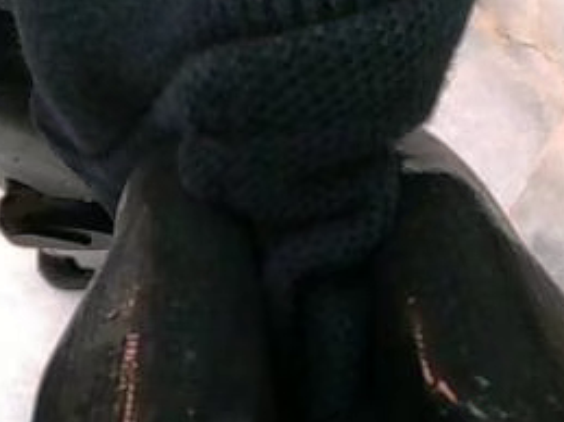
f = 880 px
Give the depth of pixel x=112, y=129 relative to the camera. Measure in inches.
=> Around 3.9 inches.
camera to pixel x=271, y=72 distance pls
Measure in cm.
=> Around 6.5 centimeters.
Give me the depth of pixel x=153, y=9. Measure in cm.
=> Around 7.8 centimeters.
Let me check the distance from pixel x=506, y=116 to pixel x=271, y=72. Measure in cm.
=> Around 84.7 centimeters.
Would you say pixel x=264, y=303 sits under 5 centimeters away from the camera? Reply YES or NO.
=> NO.
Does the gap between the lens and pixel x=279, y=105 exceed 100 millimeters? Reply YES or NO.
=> NO.
